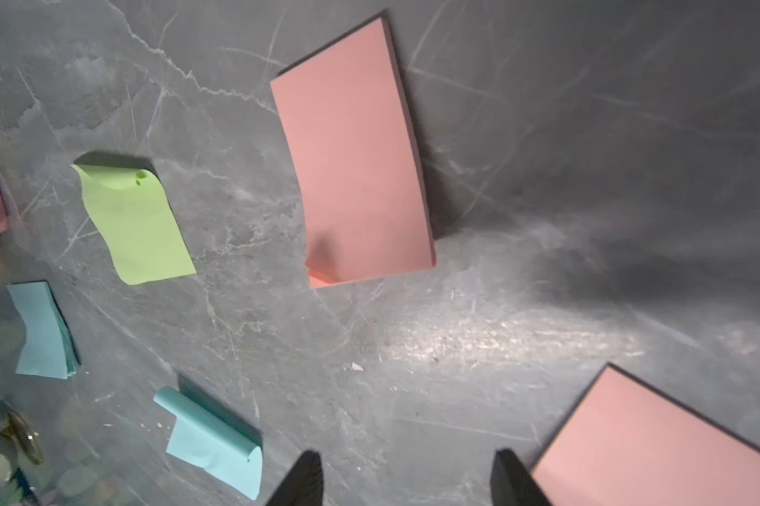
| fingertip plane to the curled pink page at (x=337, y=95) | 79 mm |
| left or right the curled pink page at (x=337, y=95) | left |
